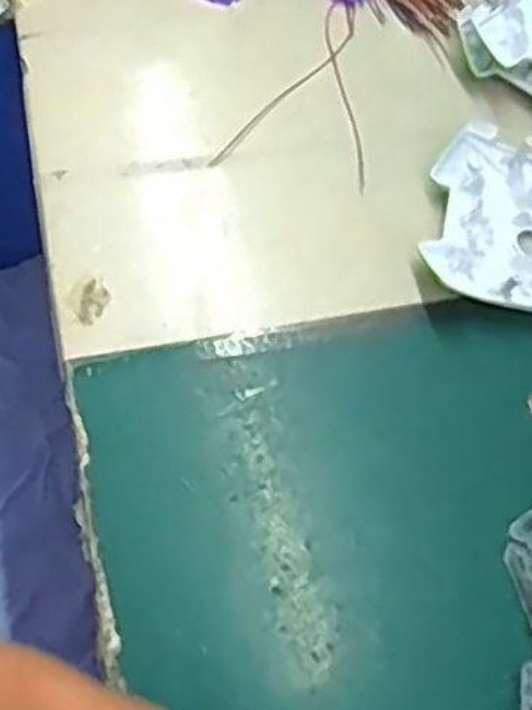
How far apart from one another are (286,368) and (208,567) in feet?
0.327

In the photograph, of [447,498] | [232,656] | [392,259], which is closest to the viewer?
[232,656]

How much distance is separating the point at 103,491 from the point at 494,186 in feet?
0.827

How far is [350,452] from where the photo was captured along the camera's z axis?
1.378ft

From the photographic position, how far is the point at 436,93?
50.9 centimetres

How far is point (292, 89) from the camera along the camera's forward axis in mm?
502

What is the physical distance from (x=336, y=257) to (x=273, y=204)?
0.046 meters

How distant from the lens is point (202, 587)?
1.270 ft

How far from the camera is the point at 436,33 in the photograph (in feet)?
1.722

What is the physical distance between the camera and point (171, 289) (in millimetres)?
444

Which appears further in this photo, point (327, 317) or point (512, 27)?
point (512, 27)

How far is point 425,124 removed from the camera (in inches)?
19.57

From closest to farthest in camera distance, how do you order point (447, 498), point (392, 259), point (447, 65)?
1. point (447, 498)
2. point (392, 259)
3. point (447, 65)

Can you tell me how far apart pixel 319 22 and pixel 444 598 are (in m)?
0.331

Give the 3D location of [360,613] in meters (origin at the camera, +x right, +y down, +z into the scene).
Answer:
(0.038, 0.106, 0.389)

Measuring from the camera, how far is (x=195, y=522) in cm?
39.6

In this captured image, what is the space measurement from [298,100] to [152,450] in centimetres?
22.0

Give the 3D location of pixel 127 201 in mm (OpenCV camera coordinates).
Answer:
(-73, -82, 461)

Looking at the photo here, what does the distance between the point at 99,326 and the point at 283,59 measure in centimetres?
20.0

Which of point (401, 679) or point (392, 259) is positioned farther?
point (392, 259)

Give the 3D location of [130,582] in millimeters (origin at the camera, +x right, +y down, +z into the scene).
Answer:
(-58, 94, 384)

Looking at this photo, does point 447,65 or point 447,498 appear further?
point 447,65

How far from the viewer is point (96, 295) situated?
0.435m
